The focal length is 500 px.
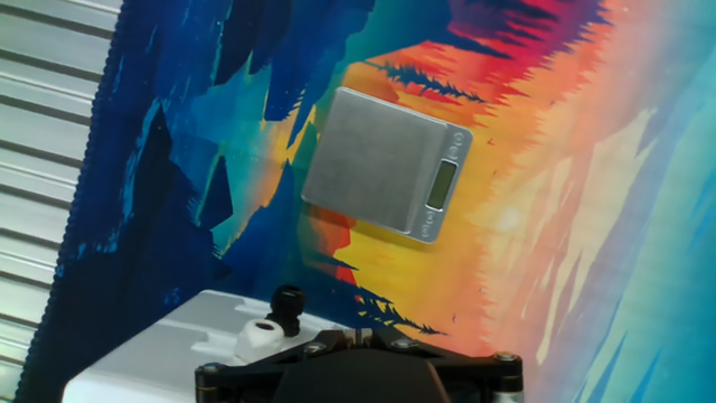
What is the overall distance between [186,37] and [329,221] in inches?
7.42

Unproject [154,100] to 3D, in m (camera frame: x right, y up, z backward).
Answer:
(-0.170, 0.089, -0.417)

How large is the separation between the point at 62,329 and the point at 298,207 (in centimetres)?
23.1

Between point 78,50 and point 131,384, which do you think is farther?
point 78,50

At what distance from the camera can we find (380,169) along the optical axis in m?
0.40

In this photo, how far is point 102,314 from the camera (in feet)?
1.42

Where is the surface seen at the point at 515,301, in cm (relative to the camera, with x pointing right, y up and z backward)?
(12.6, -7.7, -41.7)

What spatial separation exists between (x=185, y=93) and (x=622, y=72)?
35.0 cm

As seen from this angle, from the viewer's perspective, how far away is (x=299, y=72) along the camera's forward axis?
409mm

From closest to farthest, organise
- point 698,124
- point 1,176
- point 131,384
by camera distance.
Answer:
1. point 131,384
2. point 698,124
3. point 1,176

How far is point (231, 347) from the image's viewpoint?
1.035 ft

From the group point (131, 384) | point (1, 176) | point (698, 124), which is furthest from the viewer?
point (1, 176)

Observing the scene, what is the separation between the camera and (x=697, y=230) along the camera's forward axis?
0.41 meters

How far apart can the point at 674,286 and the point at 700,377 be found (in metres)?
0.08

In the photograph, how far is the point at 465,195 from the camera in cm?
41.0

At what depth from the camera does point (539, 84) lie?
40.1 cm

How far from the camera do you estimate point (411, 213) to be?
1.329 feet

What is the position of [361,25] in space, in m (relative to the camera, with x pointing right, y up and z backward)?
(0.000, 0.146, -0.403)

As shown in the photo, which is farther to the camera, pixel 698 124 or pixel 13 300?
pixel 13 300

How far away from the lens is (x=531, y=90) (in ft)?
1.32

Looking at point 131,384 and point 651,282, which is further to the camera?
point 651,282

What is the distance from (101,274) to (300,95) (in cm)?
22.7

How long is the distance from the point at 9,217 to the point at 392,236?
0.33 metres
